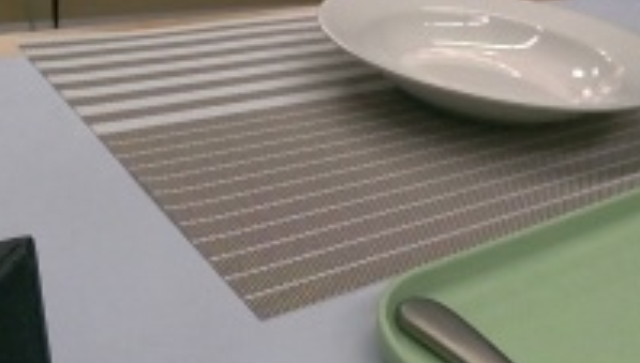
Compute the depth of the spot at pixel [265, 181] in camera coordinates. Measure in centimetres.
In this image, the depth of the spot at pixel [265, 181] is roughly 31.5 cm.

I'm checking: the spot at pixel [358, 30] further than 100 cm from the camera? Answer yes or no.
no

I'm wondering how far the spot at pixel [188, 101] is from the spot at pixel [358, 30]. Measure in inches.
Measured point to point, the spot at pixel [358, 30] and the spot at pixel [188, 101] are 4.7 in apart.

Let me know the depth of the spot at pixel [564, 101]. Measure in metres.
The camera is separated from the spot at pixel [564, 101] by 0.424 m.

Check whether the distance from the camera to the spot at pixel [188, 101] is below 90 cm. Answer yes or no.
yes

